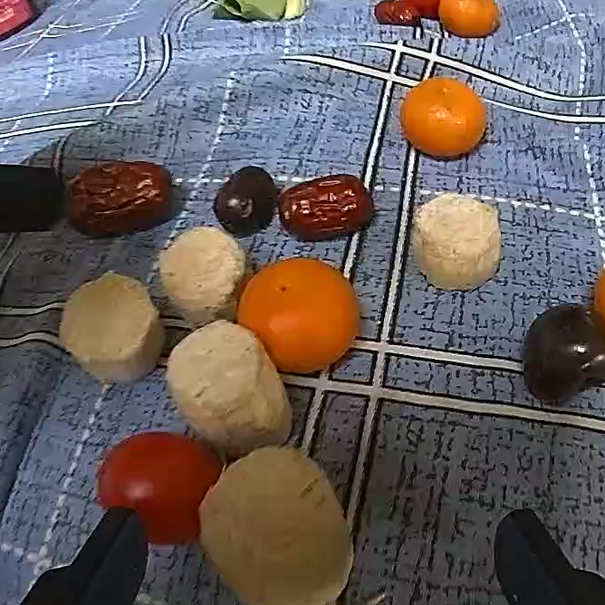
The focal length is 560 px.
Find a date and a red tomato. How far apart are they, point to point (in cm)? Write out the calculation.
Date: at (324, 207), depth ≈ 17.8 cm
Red tomato: at (158, 474), depth ≈ 12.4 cm
Offset across the image ≈ 8.6 cm
Depth offset = 17.8 - 12.4 = 5.4 cm
Straight-line distance = sqrt(offset across the image^2 + depth offset^2) = sqrt(8.6^2 + 5.4^2) = 10.2 cm
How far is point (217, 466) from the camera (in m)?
0.131
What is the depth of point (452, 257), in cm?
16.0
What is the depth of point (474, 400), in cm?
15.0
